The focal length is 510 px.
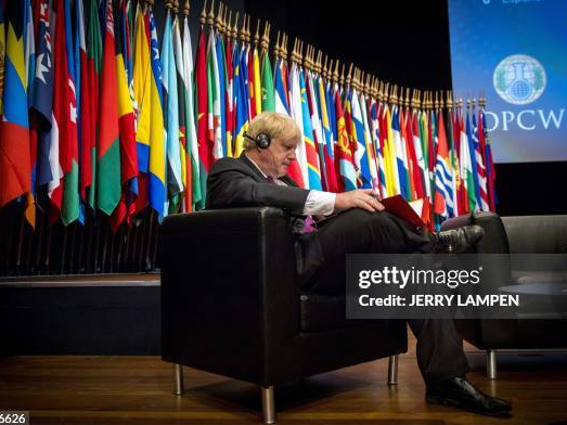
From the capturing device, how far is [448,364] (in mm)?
1532

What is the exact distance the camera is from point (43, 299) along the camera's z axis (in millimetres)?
2508

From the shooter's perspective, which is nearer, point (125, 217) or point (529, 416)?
point (529, 416)

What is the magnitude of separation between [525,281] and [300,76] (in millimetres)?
2822

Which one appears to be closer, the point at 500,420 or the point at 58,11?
the point at 500,420

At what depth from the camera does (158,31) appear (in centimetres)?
391

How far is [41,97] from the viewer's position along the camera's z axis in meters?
2.67

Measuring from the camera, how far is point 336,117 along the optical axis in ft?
15.1

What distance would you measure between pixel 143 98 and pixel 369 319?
211cm

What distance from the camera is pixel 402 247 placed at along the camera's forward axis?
159cm

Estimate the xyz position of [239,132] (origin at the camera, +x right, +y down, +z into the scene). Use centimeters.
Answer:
(-31, -56, 362)

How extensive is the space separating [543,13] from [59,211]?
488 centimetres

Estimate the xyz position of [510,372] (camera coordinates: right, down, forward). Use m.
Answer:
(0.89, 0.63, 2.01)

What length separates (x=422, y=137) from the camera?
209 inches

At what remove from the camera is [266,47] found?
4001mm

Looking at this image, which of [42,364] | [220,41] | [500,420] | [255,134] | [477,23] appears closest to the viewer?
[500,420]

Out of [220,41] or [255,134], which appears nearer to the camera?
[255,134]

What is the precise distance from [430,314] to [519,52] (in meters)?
4.50

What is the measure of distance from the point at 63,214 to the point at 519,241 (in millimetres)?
2394

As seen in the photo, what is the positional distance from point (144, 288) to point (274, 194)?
1246mm

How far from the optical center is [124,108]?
9.85ft

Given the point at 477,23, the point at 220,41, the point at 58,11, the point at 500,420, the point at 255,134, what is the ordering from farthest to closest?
the point at 477,23 → the point at 220,41 → the point at 58,11 → the point at 255,134 → the point at 500,420

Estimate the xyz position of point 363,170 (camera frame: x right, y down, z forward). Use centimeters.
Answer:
(72, -38, 459)
